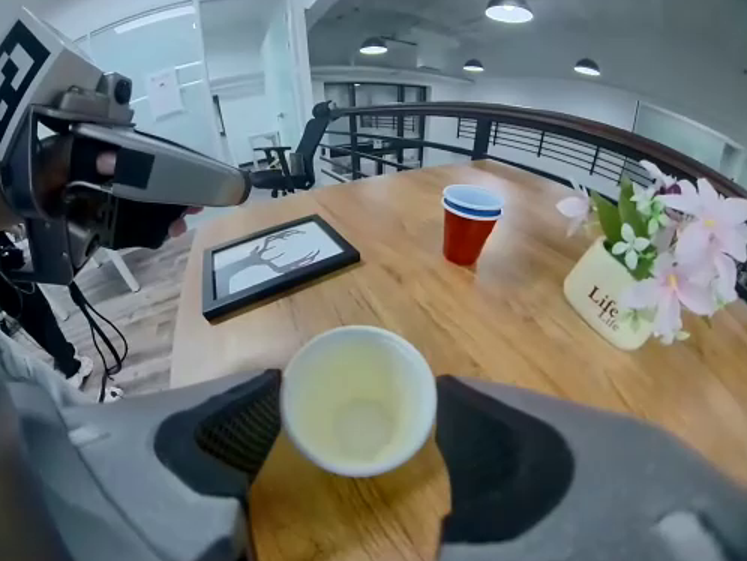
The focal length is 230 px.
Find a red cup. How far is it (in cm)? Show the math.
Pixel: (468, 240)
Edges: (444, 226), (494, 226)
Span in the image = 494 - 444 = 50 px
Actual span ≈ 5.9 cm
Distance from the camera = focal length × actual span / span in the image = 230 × 5.9 / 50 = 27.1 cm
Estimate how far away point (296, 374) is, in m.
0.095
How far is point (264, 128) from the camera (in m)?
4.094
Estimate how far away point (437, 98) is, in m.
5.383
